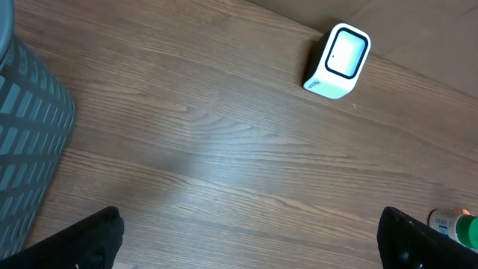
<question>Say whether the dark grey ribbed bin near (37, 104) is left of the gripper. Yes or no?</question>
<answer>Yes</answer>
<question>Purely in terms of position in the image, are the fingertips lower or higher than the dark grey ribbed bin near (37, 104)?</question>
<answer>Lower</answer>
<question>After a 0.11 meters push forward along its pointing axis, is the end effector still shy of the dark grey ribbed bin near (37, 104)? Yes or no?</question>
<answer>Yes</answer>
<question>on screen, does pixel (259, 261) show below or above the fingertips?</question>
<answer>Below</answer>
